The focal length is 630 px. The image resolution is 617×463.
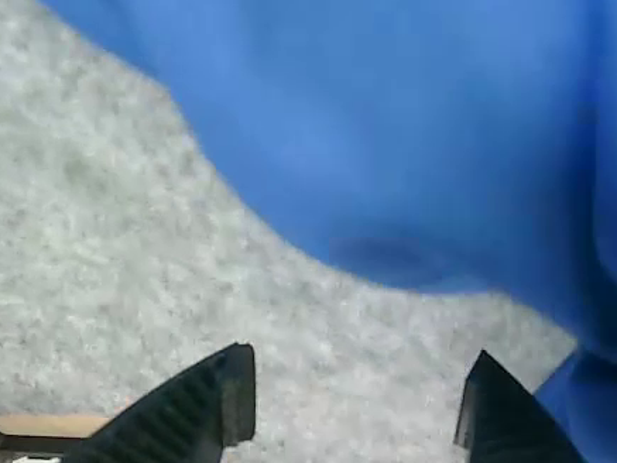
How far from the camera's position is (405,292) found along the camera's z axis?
0.160 m

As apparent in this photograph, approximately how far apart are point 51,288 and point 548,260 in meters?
0.129

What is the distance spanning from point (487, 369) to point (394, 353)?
5.5 centimetres

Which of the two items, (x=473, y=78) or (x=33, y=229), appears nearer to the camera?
(x=473, y=78)

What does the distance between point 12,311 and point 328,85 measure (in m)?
0.122

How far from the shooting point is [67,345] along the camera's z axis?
193 mm

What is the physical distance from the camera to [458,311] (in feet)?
0.529

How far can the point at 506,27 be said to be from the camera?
11.2 centimetres

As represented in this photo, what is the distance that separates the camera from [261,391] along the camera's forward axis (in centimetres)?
19.6

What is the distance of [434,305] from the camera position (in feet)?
0.529

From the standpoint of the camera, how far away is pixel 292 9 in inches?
4.48

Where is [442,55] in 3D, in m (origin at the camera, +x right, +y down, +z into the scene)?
(0.024, -0.031, 0.116)

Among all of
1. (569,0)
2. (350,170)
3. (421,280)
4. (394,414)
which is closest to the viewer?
(569,0)

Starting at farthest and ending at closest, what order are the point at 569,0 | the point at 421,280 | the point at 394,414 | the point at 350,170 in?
the point at 394,414 > the point at 421,280 > the point at 350,170 > the point at 569,0

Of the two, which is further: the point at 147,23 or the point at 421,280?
the point at 421,280

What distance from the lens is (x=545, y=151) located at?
12.5 cm

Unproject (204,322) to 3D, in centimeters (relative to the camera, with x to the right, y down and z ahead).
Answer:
(-2.9, 2.6, 17.8)

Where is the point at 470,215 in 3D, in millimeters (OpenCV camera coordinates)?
(34, -3, 135)

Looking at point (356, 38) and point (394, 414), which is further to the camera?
point (394, 414)

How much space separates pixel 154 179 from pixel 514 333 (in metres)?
0.098

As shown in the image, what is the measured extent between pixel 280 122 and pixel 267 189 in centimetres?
1.9

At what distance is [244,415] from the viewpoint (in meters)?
0.124

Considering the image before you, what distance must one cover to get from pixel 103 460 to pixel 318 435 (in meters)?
0.124
